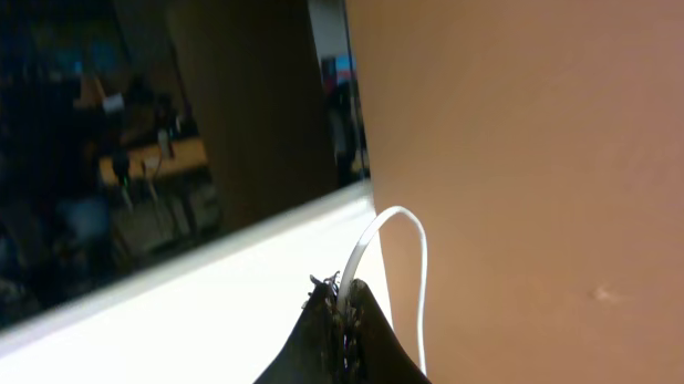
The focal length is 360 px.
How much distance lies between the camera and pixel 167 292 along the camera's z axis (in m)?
0.416

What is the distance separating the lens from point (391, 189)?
504 mm

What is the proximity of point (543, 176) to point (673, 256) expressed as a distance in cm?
10.6

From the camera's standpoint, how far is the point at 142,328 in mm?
399

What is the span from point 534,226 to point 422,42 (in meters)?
0.219

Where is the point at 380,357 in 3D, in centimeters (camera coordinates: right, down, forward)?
(0.6, 2.7, 5.9)

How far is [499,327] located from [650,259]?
19.4cm

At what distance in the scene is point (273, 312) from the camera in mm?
489

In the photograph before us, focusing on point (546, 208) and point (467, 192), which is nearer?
point (546, 208)

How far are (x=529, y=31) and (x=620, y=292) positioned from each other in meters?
0.236

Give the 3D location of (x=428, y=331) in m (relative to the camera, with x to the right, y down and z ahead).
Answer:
(0.134, 0.215, 0.556)

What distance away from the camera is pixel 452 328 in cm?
50.9

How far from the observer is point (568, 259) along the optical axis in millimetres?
339

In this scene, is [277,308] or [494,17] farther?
[277,308]

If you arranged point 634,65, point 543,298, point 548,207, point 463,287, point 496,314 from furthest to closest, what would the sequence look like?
point 463,287
point 496,314
point 543,298
point 548,207
point 634,65

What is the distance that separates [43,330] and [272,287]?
9.69 inches

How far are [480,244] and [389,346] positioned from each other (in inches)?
15.10

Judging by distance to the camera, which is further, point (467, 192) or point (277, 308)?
point (277, 308)

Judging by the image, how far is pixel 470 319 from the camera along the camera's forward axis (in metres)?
0.471

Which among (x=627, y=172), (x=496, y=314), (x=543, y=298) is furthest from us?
(x=496, y=314)

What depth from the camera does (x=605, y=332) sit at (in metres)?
0.335

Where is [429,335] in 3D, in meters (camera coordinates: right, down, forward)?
(0.136, 0.223, 0.560)

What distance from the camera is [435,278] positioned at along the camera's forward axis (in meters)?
0.497
